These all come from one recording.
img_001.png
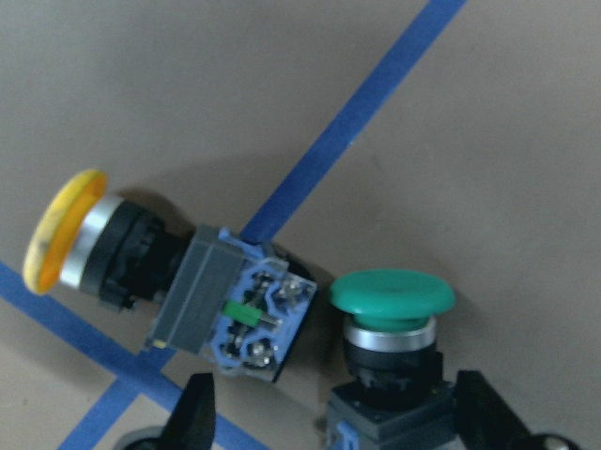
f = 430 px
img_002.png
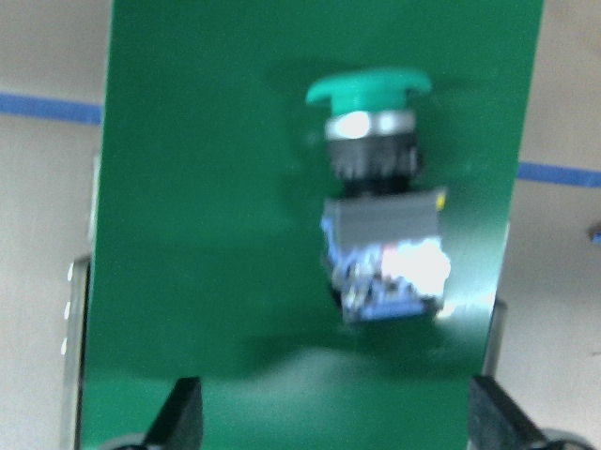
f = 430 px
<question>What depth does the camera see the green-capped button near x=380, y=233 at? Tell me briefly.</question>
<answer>136 millimetres.</answer>
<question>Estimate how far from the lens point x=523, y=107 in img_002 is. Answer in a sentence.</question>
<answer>I'd estimate 160 millimetres.</answer>
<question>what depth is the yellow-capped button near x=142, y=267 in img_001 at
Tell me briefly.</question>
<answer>120 millimetres.</answer>
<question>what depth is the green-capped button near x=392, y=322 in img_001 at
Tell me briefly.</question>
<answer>Maybe 125 millimetres.</answer>
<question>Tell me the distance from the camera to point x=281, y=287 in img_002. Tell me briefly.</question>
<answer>Somewhere near 157 millimetres.</answer>
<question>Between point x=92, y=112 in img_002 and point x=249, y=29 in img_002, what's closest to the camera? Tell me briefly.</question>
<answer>Should be point x=249, y=29 in img_002.</answer>
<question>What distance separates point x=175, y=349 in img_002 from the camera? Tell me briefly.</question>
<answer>Around 155 millimetres.</answer>
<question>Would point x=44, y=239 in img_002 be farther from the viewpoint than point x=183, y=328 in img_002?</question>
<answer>yes</answer>
